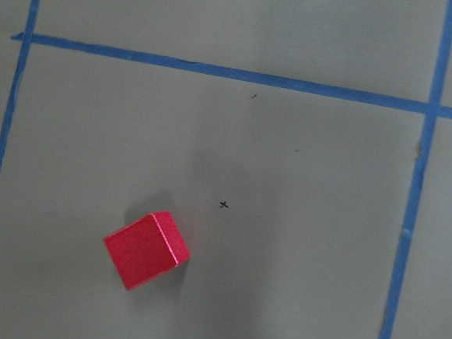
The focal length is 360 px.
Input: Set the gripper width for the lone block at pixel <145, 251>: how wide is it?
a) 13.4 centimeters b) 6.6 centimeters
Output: b) 6.6 centimeters
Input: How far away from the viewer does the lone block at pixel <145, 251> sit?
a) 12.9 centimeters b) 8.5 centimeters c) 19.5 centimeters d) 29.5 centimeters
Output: d) 29.5 centimeters
